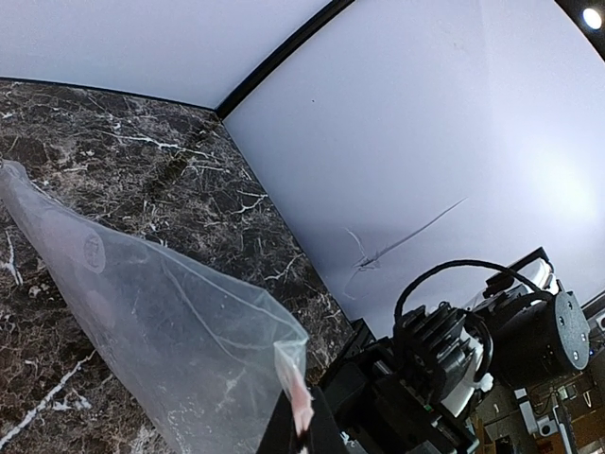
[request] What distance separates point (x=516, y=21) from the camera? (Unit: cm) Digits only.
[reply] 55.2
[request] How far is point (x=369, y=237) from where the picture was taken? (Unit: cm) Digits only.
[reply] 80.7
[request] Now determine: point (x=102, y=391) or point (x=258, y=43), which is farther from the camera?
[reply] point (x=258, y=43)
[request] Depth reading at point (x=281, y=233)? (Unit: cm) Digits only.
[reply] 77.6
